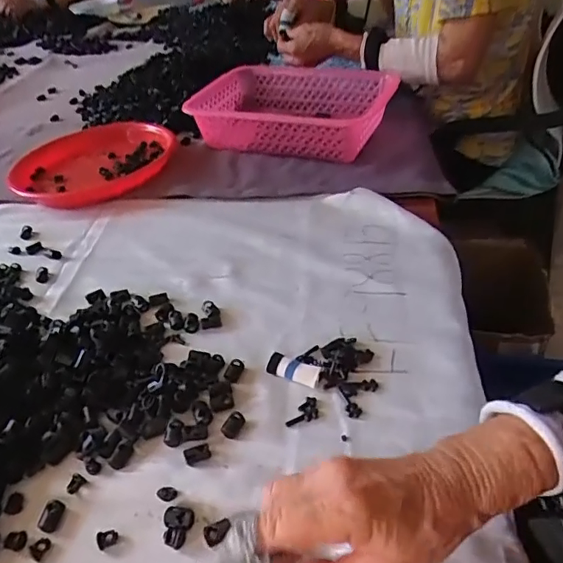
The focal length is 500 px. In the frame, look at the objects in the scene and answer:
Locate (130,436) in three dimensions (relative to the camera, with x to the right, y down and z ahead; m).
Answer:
(-0.118, 0.122, 0.393)

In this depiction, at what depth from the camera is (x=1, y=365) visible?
429 millimetres

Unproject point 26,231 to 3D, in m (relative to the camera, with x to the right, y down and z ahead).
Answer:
(-0.330, -0.066, 0.648)

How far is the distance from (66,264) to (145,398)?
253 millimetres

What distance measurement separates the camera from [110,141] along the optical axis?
0.783 meters

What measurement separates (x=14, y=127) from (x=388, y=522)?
0.991m

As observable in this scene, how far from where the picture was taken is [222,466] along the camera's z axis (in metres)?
0.379

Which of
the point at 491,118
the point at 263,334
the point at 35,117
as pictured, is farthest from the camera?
the point at 35,117

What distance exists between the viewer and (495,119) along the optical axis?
0.696 metres

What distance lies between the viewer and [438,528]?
0.824 feet

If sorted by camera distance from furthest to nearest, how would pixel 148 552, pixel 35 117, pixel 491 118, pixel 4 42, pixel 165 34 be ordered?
pixel 4 42, pixel 165 34, pixel 35 117, pixel 491 118, pixel 148 552

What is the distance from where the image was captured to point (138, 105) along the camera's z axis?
84.9cm

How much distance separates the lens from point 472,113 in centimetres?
69.3

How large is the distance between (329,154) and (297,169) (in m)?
0.047

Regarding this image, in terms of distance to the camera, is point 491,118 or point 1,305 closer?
point 1,305

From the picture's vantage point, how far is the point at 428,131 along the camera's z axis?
2.331 feet

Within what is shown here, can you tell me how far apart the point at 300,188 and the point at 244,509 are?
0.403m

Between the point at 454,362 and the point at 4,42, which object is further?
the point at 4,42

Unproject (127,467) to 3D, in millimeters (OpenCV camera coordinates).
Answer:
(-118, 143, 385)

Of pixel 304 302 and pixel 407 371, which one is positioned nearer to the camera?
pixel 407 371

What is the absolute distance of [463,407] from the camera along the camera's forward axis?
0.394 metres

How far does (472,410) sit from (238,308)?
24.0 cm

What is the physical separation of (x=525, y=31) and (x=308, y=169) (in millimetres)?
308
